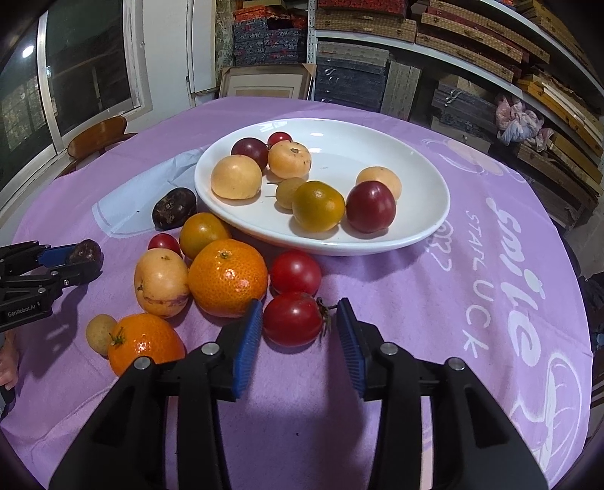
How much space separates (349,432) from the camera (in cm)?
9.4

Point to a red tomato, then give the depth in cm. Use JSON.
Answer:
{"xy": [293, 319], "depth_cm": 11.3}

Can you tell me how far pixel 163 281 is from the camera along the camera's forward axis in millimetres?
116

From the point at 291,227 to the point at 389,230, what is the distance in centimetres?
8.2

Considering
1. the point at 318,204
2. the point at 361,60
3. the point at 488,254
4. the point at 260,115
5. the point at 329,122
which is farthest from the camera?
the point at 361,60

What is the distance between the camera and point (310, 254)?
0.522 ft

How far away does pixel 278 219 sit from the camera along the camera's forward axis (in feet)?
0.63

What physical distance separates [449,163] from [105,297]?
0.50m

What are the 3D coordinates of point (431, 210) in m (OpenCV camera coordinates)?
(0.121, -0.034, 0.183)

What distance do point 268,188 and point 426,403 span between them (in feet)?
0.74

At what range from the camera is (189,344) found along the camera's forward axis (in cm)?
12.5

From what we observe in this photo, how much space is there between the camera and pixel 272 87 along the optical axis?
1115 mm

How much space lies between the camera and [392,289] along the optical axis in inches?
6.14

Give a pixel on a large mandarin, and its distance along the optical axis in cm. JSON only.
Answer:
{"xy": [227, 277], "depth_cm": 11.6}

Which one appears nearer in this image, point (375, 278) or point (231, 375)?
point (231, 375)

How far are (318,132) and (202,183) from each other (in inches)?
7.65

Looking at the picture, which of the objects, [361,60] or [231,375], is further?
[361,60]

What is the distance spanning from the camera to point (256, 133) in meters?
0.28

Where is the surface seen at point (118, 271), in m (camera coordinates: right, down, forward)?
(-0.159, 0.021, 0.159)
